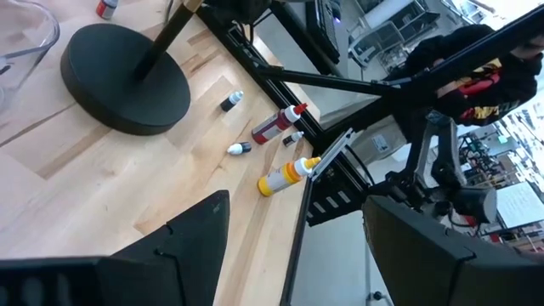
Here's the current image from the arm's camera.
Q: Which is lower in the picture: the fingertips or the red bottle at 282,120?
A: The fingertips.
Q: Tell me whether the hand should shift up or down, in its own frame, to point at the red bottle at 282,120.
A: Down.
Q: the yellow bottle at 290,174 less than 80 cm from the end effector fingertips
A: Yes.
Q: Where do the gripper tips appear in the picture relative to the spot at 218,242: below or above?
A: Above.
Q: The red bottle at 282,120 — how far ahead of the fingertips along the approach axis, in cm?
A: 37.9 cm.
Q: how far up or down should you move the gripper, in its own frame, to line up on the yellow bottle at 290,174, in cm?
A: 12.0 cm down.
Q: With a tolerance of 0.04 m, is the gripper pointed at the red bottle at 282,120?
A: No.
